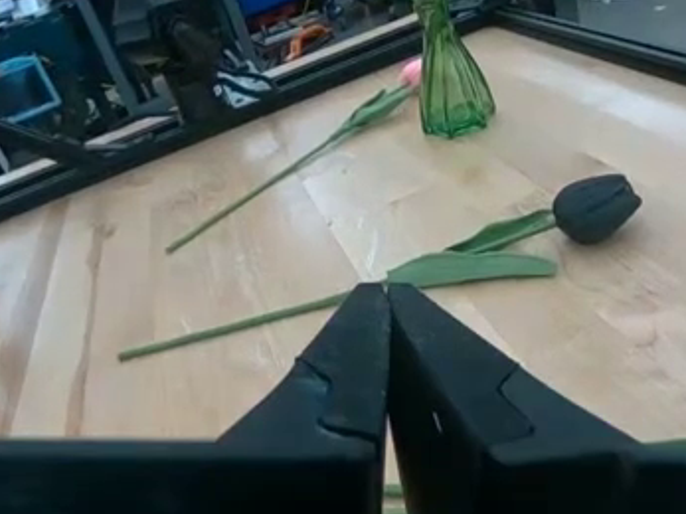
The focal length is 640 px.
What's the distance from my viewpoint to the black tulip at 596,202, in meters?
0.35 meters
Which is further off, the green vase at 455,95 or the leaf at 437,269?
the green vase
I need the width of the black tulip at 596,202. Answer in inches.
2 inches
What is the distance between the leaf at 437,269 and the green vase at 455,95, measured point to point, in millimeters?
205 millimeters
